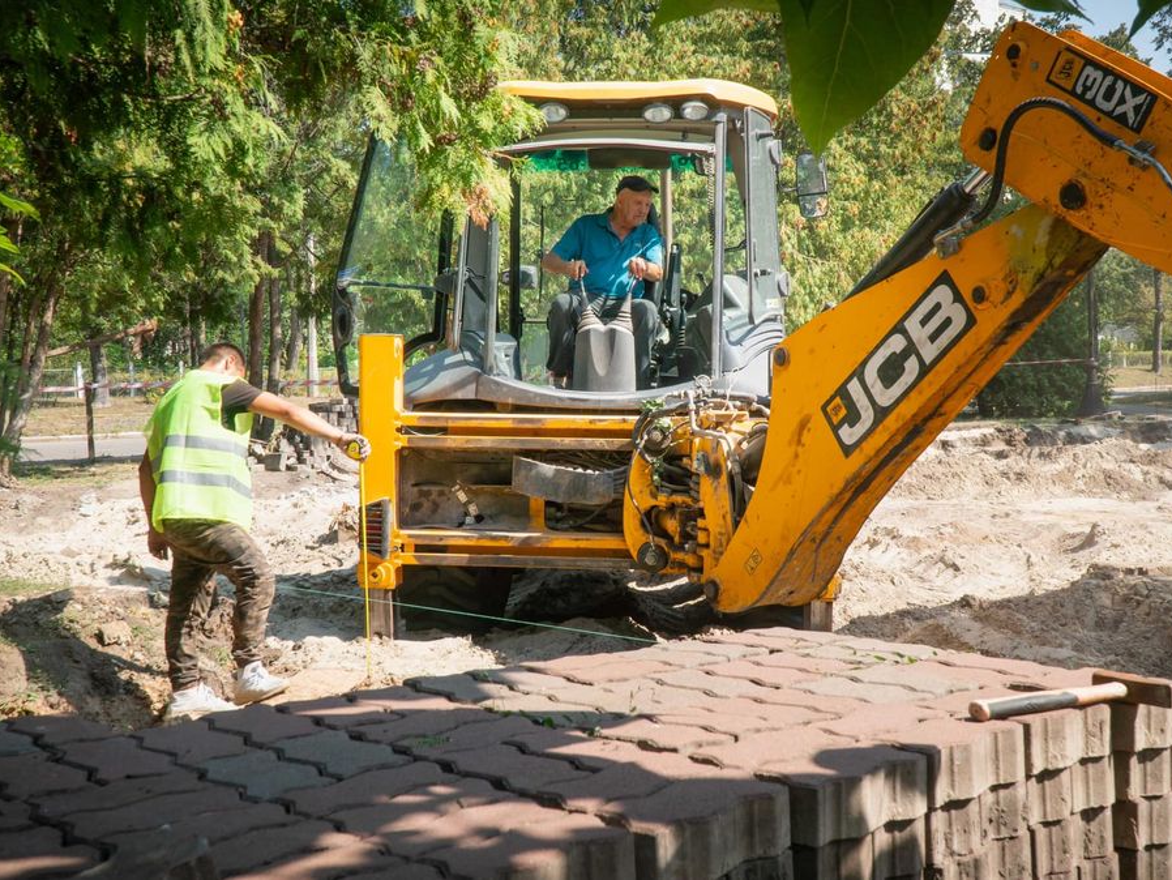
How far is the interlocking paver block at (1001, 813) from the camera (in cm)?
345.3
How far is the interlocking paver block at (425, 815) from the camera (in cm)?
272.9
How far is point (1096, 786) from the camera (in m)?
3.729
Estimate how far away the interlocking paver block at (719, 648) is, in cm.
443.4
